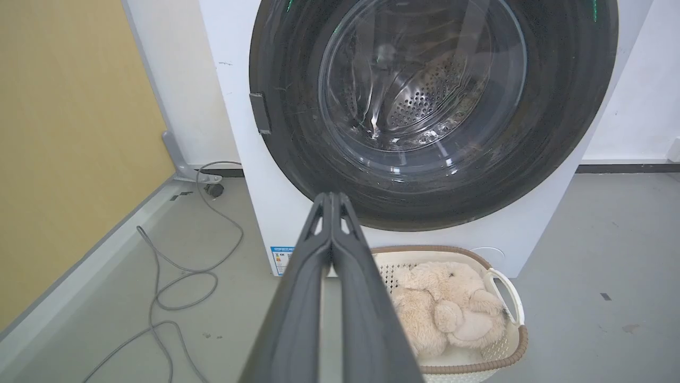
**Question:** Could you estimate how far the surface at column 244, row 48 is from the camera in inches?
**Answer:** The camera is 14.6 in from the surface at column 244, row 48.

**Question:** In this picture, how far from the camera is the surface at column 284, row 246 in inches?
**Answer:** It's about 23.8 in away.

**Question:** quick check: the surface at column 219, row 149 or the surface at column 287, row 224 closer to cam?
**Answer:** The closer one is the surface at column 287, row 224.

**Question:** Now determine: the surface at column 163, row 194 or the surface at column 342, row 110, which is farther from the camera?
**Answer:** I think the surface at column 163, row 194.

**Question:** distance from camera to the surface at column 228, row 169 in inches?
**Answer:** Close to 45.0 in.

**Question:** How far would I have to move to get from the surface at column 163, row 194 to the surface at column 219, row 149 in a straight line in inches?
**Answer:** Around 11.1 in.

